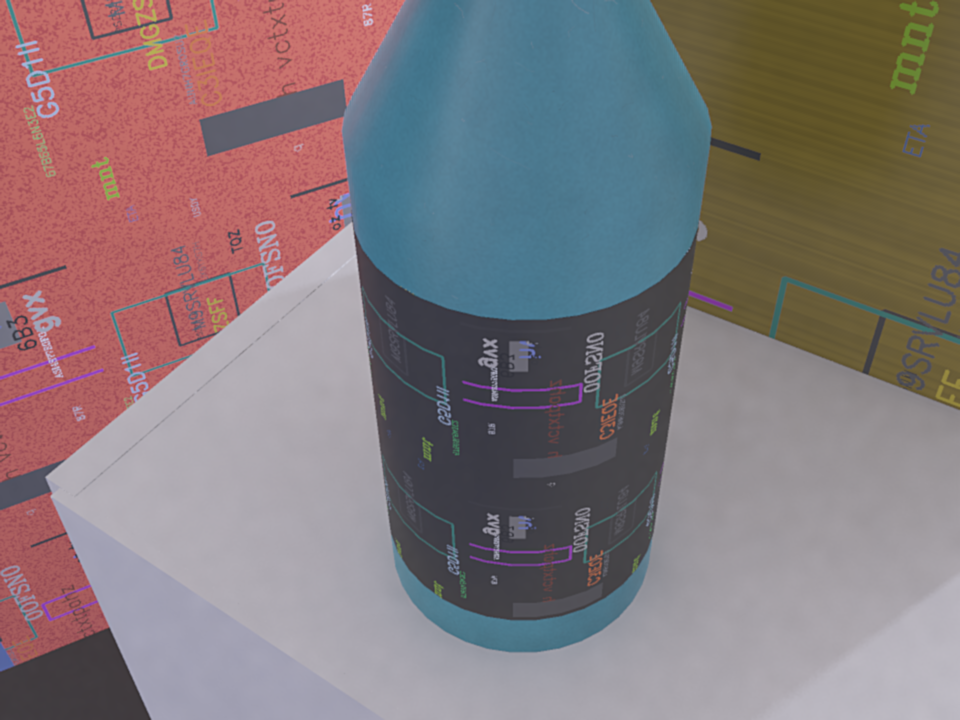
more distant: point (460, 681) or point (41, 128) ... Point (41, 128).
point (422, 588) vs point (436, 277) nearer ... Point (436, 277).
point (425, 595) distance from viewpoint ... 294mm.
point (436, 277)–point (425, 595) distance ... 111mm.
